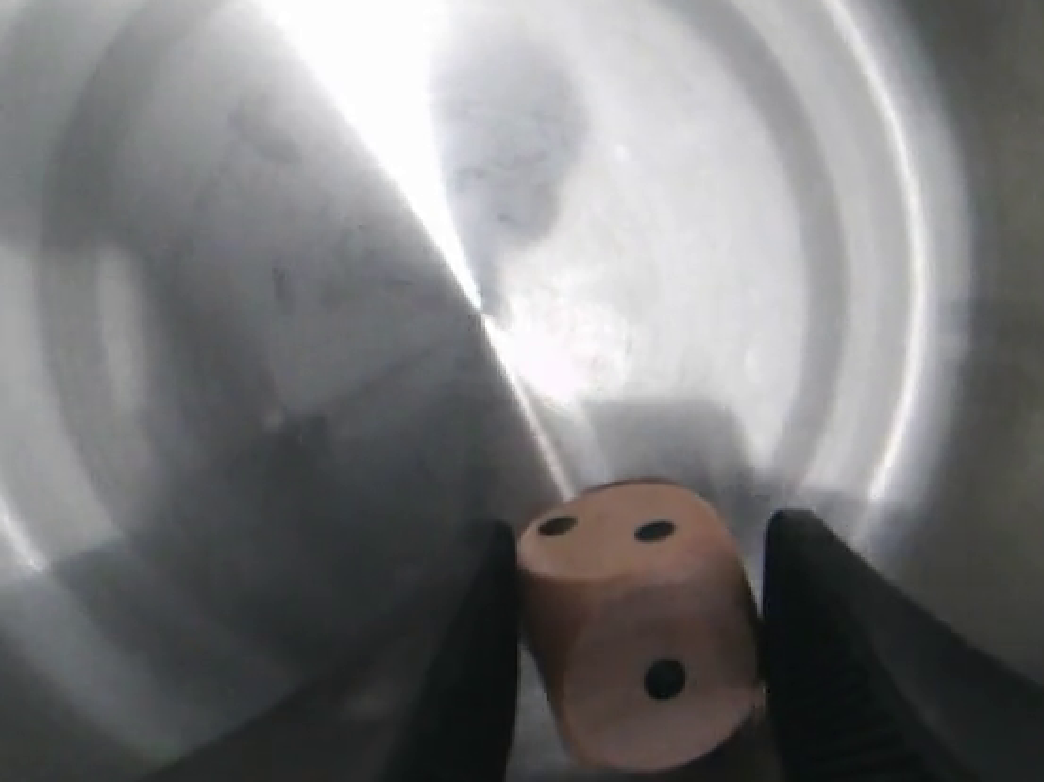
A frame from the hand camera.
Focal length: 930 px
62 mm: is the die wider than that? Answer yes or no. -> No
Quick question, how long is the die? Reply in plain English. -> Maybe 40 mm.
